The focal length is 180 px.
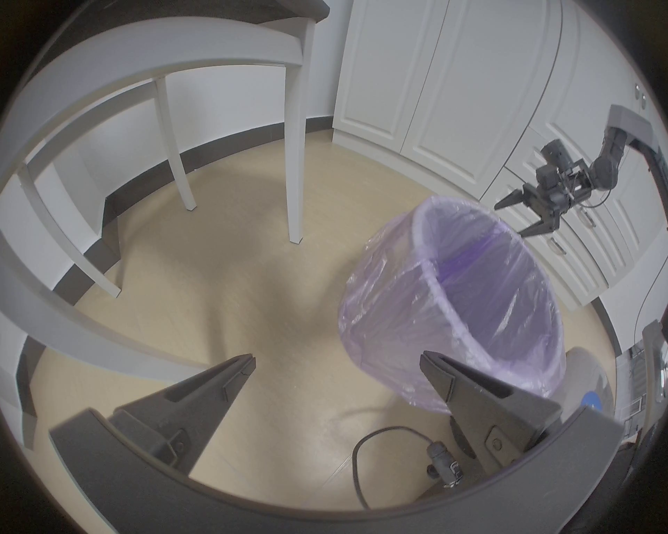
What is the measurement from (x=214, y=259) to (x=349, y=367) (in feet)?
1.197

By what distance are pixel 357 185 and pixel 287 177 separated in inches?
15.87

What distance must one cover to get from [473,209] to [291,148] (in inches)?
11.07

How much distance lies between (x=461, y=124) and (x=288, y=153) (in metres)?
0.671

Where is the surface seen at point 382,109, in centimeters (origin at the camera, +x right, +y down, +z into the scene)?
(21.2, -68.5, 59.9)

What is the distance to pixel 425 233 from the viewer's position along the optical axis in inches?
5.85

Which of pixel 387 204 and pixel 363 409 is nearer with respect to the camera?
pixel 363 409

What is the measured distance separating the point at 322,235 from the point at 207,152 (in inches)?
25.89

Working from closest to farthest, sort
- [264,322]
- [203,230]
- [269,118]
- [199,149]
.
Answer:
1. [264,322]
2. [203,230]
3. [199,149]
4. [269,118]

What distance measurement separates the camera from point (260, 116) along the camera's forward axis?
65.0cm

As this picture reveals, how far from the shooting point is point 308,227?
1.519 feet

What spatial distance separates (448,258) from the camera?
263 millimetres

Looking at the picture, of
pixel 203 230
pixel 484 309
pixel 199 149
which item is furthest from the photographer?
pixel 199 149

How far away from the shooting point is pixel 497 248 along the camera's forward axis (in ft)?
0.679

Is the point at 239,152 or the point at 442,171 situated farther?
the point at 239,152

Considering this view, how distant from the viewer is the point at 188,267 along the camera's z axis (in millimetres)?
346

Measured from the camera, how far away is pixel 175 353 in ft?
0.813

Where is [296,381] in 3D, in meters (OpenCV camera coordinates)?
(-0.060, 0.186, 0.266)

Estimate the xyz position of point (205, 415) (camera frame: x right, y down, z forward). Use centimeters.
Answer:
(-4.9, 5.7, 4.8)

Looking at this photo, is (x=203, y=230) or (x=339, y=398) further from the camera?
(x=203, y=230)

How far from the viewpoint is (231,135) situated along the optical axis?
2.014 feet

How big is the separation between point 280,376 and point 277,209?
420mm

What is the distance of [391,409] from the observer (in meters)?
0.255
